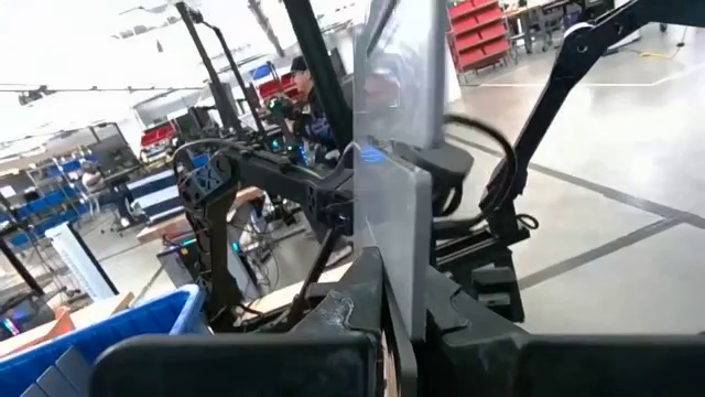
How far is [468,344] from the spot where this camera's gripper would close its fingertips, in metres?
0.059

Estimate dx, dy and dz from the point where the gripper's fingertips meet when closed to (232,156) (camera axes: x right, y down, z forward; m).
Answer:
(-0.177, -0.081, 0.378)

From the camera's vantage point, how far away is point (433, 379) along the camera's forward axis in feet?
0.211

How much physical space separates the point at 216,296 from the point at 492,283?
52.6cm

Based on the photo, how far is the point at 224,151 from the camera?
0.491m

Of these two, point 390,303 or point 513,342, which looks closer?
point 513,342

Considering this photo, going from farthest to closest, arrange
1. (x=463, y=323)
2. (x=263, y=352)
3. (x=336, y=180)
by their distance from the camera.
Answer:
1. (x=336, y=180)
2. (x=463, y=323)
3. (x=263, y=352)

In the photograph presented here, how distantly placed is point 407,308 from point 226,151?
0.469 m

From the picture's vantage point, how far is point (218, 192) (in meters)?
0.516

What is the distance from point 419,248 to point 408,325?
0.051 ft

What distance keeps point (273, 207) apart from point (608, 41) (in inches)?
130.57

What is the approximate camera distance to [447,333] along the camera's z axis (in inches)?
2.32

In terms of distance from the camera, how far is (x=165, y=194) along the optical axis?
2.231 metres

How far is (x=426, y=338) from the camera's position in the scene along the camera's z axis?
0.067 m

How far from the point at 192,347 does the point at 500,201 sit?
2.264ft

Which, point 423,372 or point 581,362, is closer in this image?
point 581,362

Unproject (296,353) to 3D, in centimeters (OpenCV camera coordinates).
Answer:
(-0.6, 1.5, 3.5)

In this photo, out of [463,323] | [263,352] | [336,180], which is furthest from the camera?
[336,180]

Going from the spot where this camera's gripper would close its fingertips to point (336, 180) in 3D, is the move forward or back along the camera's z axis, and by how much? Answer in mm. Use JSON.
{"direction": "forward", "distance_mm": 330}

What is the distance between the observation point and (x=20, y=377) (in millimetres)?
536

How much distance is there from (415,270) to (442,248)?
69.0cm

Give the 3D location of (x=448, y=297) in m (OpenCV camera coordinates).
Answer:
(0.019, 0.019, 0.072)

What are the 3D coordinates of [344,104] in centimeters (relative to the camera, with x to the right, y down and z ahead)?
(-1.8, -15.9, 58.4)

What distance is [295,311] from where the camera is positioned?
71.7 cm

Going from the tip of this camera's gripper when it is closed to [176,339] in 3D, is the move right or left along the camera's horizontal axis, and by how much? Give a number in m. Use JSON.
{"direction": "left", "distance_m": 0.028}

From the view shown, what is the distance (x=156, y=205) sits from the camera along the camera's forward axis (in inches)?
87.90
